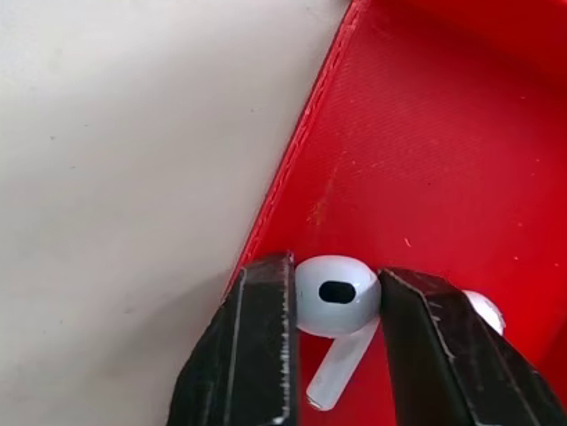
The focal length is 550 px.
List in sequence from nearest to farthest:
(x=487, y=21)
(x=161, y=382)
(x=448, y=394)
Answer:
(x=448, y=394), (x=487, y=21), (x=161, y=382)

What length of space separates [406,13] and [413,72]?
0.010 metres

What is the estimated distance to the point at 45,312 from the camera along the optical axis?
10.2 centimetres

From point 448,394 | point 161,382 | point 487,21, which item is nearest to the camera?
point 448,394

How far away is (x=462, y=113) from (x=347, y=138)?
2.2cm

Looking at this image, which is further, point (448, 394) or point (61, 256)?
point (61, 256)

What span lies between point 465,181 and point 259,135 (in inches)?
1.57

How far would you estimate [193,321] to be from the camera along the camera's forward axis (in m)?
0.106

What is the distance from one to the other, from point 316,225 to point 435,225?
0.077 ft

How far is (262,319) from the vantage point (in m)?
0.076

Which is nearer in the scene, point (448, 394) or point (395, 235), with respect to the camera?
point (448, 394)

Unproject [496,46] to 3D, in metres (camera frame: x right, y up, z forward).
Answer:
(0.037, 0.029, 0.095)

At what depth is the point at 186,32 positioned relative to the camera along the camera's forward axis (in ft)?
0.318

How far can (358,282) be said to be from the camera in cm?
9.0

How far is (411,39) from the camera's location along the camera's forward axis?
0.319ft

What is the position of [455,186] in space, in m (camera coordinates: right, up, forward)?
(0.033, 0.005, 0.104)

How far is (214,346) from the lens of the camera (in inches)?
2.84

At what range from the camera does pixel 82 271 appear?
0.101 m

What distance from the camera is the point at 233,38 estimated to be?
9.8 cm

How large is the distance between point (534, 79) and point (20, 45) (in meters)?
0.090

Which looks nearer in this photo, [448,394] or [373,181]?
[448,394]

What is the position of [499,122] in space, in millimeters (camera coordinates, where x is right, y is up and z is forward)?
(41, 17, 103)
